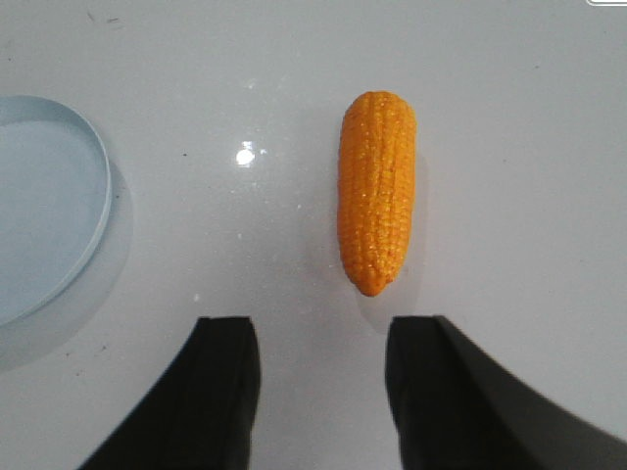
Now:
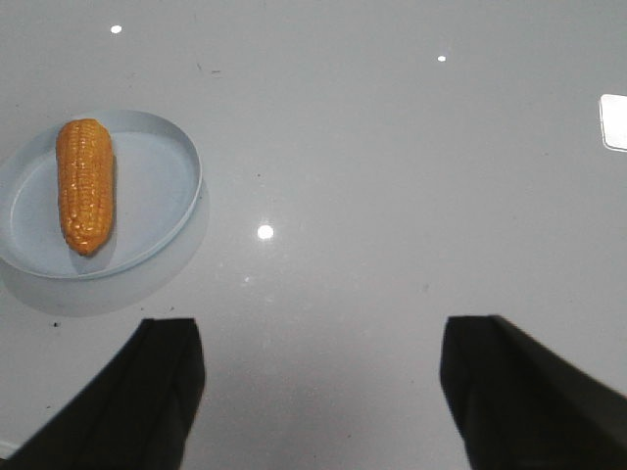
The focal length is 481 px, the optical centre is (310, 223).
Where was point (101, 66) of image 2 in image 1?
out of view
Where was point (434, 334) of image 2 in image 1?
hidden
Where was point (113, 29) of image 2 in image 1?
out of view
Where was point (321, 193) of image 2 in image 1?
[265, 166]
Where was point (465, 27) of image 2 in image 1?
out of view
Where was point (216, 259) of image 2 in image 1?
[148, 275]
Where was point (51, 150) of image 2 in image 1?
out of view
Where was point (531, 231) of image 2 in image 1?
[525, 175]
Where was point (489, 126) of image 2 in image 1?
[461, 41]
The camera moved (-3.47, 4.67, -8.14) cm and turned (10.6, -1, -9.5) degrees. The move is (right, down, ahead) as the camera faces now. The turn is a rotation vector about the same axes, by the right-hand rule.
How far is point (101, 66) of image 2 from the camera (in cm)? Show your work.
Match in image 1: out of view, so can't triangulate
Depth ≈ 54.0 cm
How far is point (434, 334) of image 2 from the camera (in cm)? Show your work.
Match in image 1: hidden, so can't triangulate
Depth ≈ 36.1 cm
